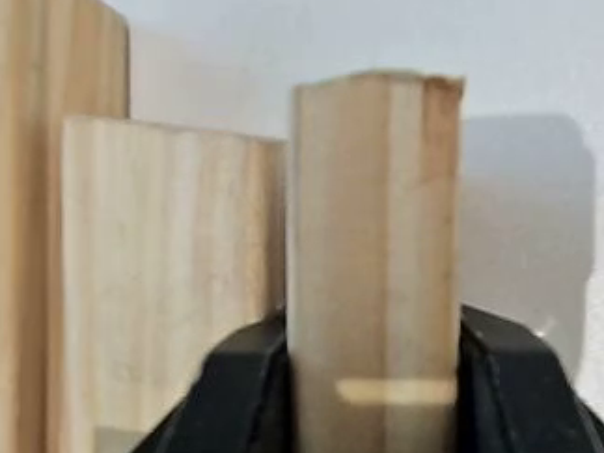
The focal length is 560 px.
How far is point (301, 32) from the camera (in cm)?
11.4
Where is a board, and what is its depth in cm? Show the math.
Position in the image: (373, 161)
Edges: (296, 386), (454, 387)
Apparent span = sqrt((454 - 296)^2 + (387 - 386)^2) = 158 px
Real span ≈ 2.1 cm
Distance = focal length * real span / apparent span = 560 * 2.1 / 158 = 7.4 cm
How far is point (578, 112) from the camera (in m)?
0.101
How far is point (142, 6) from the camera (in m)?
0.122
